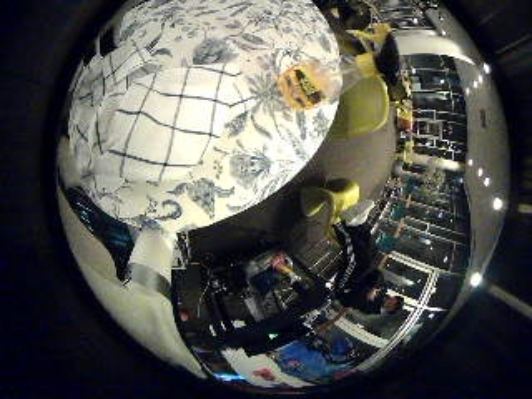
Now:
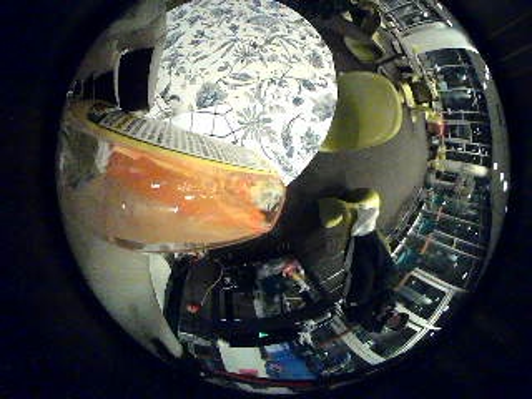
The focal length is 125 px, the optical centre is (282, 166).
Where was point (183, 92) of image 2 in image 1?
[176, 46]
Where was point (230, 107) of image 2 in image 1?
[240, 70]
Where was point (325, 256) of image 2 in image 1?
[306, 244]
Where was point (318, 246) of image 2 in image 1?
[299, 235]
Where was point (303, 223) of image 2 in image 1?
[285, 214]
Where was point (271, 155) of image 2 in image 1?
[285, 135]
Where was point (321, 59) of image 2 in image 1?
[329, 44]
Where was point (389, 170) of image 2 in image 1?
[363, 160]
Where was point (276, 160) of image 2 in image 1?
[290, 141]
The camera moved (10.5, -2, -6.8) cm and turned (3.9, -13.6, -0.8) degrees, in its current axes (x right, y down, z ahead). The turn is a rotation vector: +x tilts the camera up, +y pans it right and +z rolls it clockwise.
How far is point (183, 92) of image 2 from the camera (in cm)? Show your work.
Same point in image 1: (176, 46)
Lens distortion: too large to triangulate
Depth ≈ 24.6 cm
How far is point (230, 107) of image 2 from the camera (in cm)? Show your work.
Same point in image 1: (240, 70)
Lens distortion: too large to triangulate
Depth ≈ 29.6 cm
